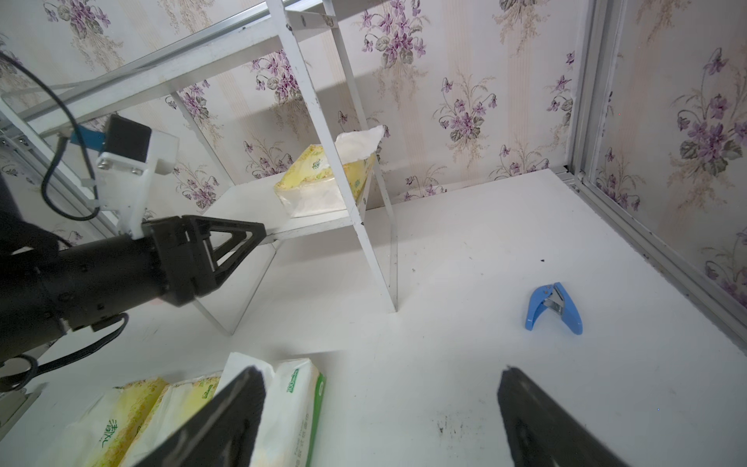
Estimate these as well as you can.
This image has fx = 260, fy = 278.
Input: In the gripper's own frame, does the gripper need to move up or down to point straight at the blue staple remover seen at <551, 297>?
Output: It's down in the gripper's frame.
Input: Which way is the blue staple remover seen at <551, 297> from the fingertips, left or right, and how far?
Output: My estimate is 20.4 centimeters to the right.
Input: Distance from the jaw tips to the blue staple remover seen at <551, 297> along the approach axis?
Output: Estimated 18.4 centimeters.
